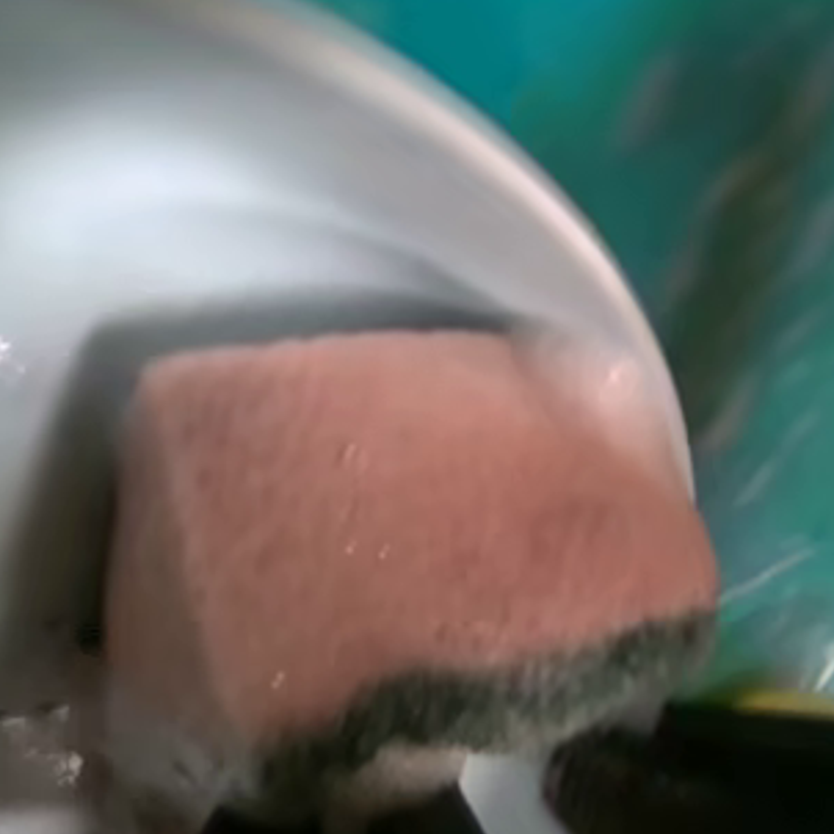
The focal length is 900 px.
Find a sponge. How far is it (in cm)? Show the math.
Pixel: (410, 575)
Edges: (381, 334), (425, 746)
Size in the image = √((425 - 381)² + (746 - 334)²) = 414 px
Actual size ≈ 3.5 cm
Depth = focal length × actual size / size in the image = 900 × 3.5 / 414 = 7.6 cm
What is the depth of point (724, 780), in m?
0.105
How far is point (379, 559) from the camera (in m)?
0.074
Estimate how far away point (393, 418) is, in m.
0.077
